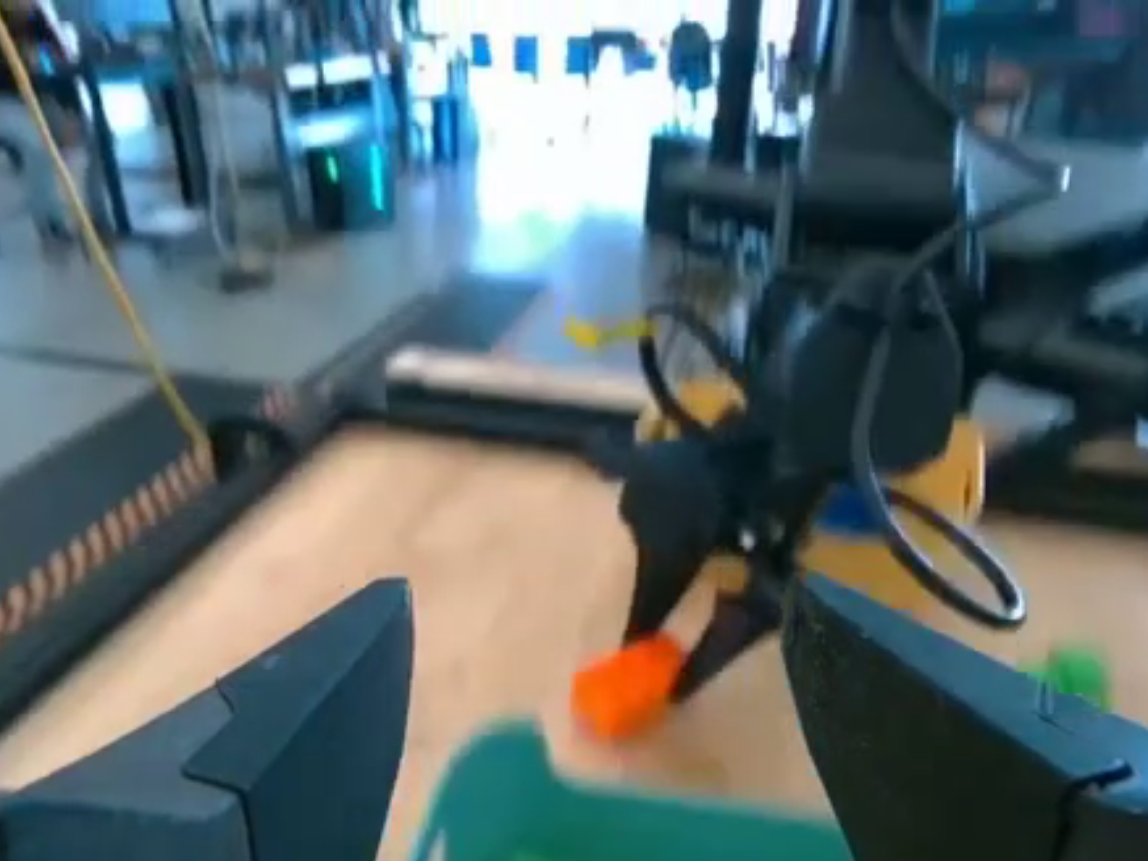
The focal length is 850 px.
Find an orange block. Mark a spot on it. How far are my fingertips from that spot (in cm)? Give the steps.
Where the fingertips would meet: at (598, 630), depth ≈ 11.0 cm
Orange block: at (621, 691), depth ≈ 42.4 cm
Ahead = object depth - fingertip depth = 42.4 - 11.0 = 31.4 cm
Right of the fingertips ≈ 4.0 cm
Down from the fingertips ≈ 8.6 cm
Distance = √(ahead² + right² + down²) = √(31.4² + 4.0² + 8.6²) = 32.8 cm
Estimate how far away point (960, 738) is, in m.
0.070
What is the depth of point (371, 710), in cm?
8.8
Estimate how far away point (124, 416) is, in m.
2.683
